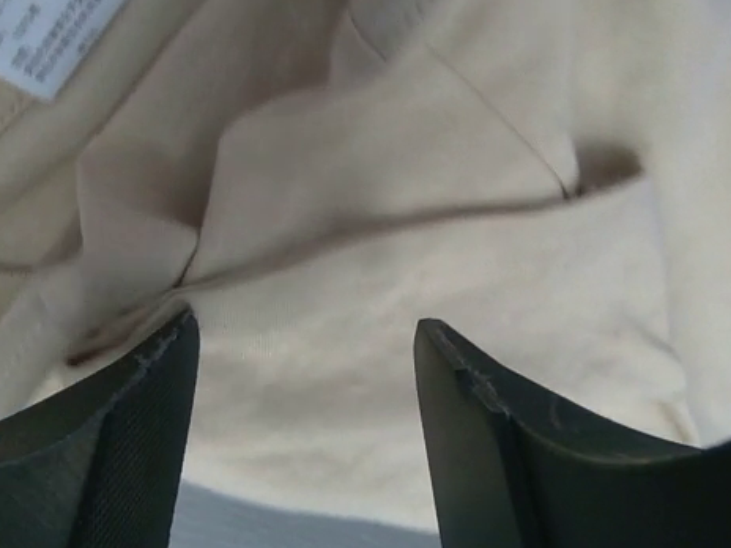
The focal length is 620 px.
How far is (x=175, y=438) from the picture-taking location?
123mm

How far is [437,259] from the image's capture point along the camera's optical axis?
0.176 meters

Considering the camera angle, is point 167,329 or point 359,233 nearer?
point 167,329

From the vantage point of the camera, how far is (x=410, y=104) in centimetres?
15.2

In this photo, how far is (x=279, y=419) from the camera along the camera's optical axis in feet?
0.607

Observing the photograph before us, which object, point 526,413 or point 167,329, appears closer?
point 526,413

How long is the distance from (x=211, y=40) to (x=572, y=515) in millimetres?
115

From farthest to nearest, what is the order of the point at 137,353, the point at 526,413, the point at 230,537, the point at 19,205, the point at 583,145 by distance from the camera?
the point at 230,537 → the point at 583,145 → the point at 19,205 → the point at 137,353 → the point at 526,413

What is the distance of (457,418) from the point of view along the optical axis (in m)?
0.109

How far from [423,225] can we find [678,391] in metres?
0.162

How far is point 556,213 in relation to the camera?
0.603ft

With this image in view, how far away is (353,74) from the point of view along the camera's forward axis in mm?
144

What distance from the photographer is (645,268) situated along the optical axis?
216mm

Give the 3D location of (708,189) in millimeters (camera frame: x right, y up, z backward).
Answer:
(116, 29, -216)

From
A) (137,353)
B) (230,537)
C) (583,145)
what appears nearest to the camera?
(137,353)

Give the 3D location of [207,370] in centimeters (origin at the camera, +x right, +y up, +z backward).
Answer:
(-4.3, -2.6, -16.5)

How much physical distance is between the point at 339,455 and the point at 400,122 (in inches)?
4.47

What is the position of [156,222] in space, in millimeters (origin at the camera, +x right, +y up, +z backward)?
(-49, 12, -141)

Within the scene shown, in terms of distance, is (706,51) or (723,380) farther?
(723,380)

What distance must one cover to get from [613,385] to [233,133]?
17.9cm

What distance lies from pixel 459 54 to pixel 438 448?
0.300 feet

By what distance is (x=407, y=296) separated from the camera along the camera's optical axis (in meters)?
0.180
